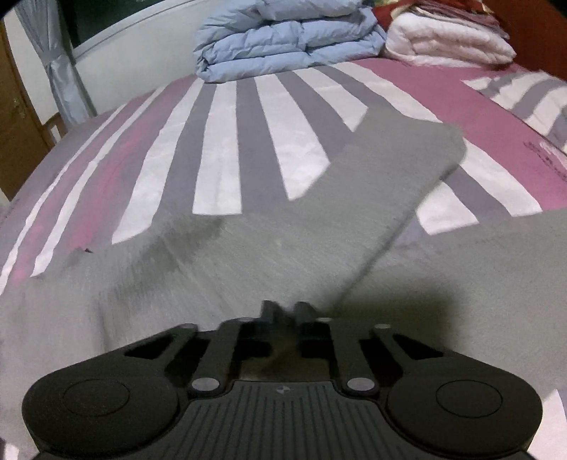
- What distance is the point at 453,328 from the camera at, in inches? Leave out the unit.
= 5.7
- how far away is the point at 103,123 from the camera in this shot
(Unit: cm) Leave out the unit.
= 73.9
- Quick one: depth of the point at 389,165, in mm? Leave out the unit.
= 258
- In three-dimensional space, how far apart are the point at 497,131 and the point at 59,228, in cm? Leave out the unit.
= 74.0
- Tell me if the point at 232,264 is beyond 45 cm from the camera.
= Nope
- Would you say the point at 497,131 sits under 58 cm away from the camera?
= Yep
